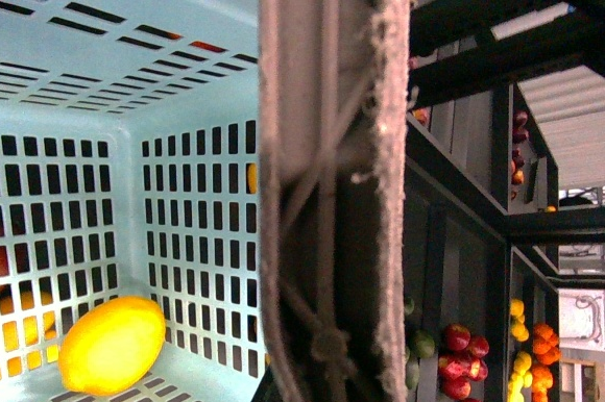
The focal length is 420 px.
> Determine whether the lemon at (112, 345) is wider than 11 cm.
nope
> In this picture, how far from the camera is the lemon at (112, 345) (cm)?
roughly 29.6 cm
